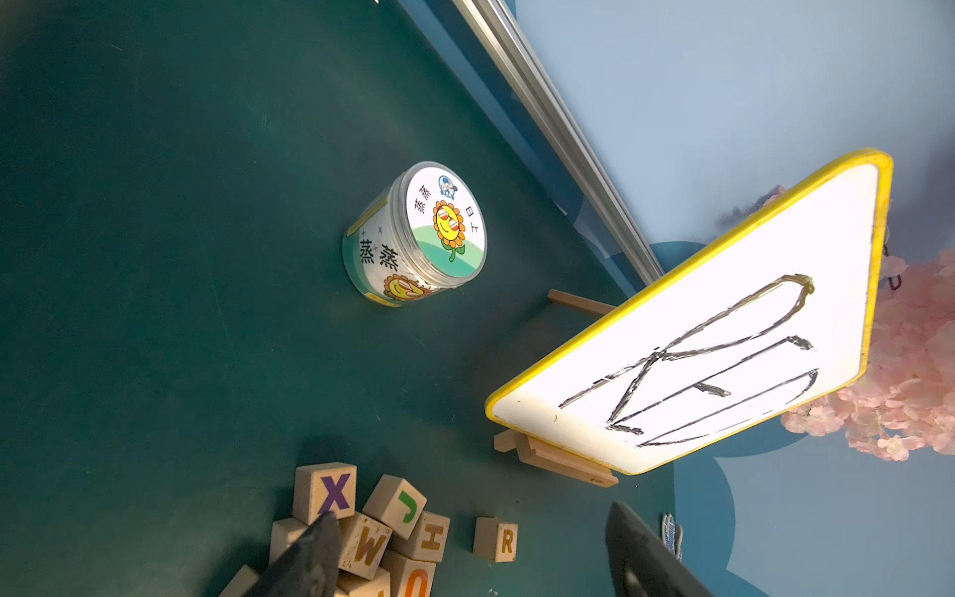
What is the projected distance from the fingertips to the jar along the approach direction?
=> 15cm
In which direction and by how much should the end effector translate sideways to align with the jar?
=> 4cm to the left
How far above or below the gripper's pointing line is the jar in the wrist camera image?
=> 4cm up
